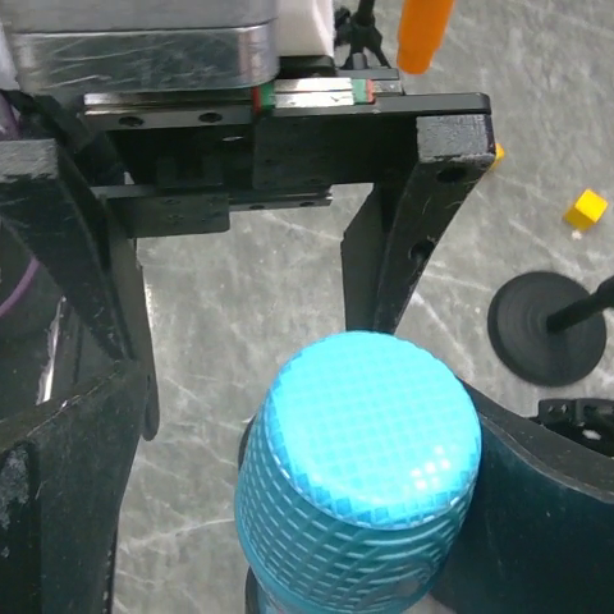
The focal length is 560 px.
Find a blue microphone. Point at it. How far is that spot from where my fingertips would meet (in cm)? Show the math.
Where the fingertips would meet: pixel (277, 374), depth: about 14.9 cm
Blue microphone: pixel (362, 453), depth: about 9.5 cm
Forward = object depth - fingertip depth = 9.5 - 14.9 = -5.4 cm
Right of the fingertips: about 1.7 cm
Down from the fingertips: about 0.7 cm
Distance = sqrt(forward^2 + right^2 + down^2) = sqrt((-5.4)^2 + 1.7^2 + 0.7^2) = 5.7 cm
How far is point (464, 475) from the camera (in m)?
0.095
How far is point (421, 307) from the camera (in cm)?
52.4
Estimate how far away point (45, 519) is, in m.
0.092
